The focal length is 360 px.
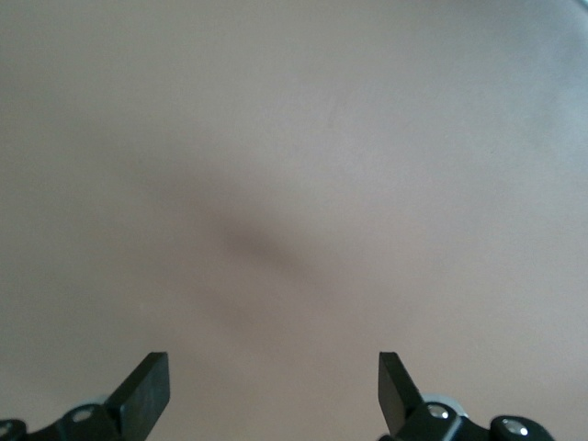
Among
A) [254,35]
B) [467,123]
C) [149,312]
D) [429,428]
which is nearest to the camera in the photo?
[429,428]

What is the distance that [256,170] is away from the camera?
0.34 m

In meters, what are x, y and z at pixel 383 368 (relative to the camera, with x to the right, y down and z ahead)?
(0.034, 0.057, 0.139)

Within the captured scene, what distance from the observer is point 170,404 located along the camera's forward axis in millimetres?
376

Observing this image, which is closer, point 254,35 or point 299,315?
point 254,35

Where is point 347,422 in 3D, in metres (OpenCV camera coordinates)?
(0.056, 0.216, 0.387)

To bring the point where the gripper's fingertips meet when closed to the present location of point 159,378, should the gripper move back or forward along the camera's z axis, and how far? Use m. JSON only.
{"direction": "back", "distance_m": 0.023}

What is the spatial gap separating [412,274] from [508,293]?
4.12 inches

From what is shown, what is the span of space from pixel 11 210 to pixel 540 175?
51.1 centimetres

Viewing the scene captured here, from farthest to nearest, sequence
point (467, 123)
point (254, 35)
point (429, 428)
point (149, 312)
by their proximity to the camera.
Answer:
point (149, 312), point (467, 123), point (254, 35), point (429, 428)

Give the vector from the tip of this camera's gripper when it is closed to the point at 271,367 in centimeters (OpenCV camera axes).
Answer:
(-1.6, 8.7, 20.8)

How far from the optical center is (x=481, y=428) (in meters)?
0.10

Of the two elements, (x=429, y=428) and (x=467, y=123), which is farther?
(x=467, y=123)

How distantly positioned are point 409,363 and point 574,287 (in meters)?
0.19

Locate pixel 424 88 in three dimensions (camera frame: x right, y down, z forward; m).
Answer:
(0.117, -0.125, 0.326)

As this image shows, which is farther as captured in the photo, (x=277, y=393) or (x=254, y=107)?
(x=277, y=393)

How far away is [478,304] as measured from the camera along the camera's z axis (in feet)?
1.20

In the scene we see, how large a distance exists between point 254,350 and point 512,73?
1.203 feet

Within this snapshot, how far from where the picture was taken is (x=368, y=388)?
0.38 meters

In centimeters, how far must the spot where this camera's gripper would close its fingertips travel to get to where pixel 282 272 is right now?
19.0

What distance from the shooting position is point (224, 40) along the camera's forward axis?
0.31 m

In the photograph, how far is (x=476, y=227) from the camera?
0.35 metres

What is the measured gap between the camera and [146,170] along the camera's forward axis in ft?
1.09

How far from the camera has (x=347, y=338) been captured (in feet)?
1.21

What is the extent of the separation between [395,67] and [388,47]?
1.9 cm

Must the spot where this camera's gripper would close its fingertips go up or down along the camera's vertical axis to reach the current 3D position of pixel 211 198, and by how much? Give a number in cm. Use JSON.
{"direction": "up", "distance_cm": 8.7}

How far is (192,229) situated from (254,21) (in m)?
0.20
